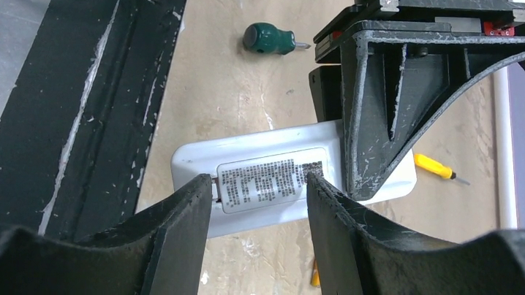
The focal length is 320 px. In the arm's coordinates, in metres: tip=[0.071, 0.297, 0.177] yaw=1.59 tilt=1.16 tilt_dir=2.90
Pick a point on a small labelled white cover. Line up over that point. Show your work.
Small labelled white cover: at (261, 163)
Going straight down, the gripper lands at: (254, 180)
Gap right in the image ≈ 0.004 m
Gap up in the image ≈ 0.009 m
Image right, in the arm's axes = (cos(yaw), sin(yaw)) = (cos(1.59), sin(1.59)) = (-0.019, 1.000)
Image up, in the arm's axes = (-sin(yaw), cos(yaw)) = (-1.000, -0.019)
Move = gap right × image right + gap up × image up = 0.004 × (-0.019, 1.000) + 0.009 × (-1.000, -0.019) = (-0.009, 0.004) m
New position = tip + move = (0.071, 0.297) + (-0.009, 0.004) = (0.062, 0.301) m
Length of the move = √((-0.009)² + 0.004²) = 0.010 m
Already lined up (within 0.02 m)? 0.010 < 0.02, so yes
